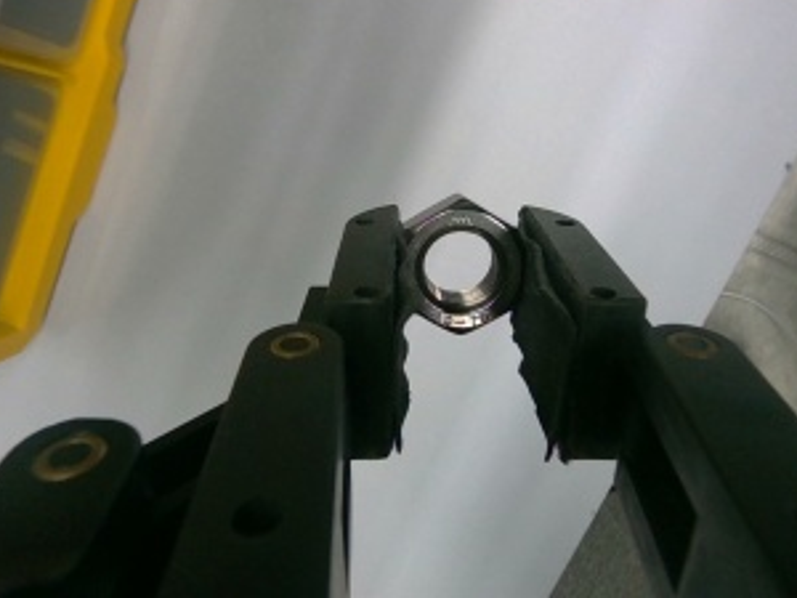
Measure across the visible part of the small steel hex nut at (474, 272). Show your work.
Actual span ≈ 2.1 cm
Endpoints: (406, 239), (515, 293)
Apparent span = √((515 − 406)² + (293 − 239)²) = 122 px
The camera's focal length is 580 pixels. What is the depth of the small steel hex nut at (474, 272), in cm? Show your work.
Depth = focal length × actual span / apparent span = 580 × 2.1 / 122 = 10.0 cm
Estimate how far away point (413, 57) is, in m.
0.271
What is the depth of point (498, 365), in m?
0.299
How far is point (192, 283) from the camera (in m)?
0.294
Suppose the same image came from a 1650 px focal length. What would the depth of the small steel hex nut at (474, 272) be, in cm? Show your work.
Depth = focal length × actual span / apparent span = 1650 × 2.1 / 122 = 28.4 cm
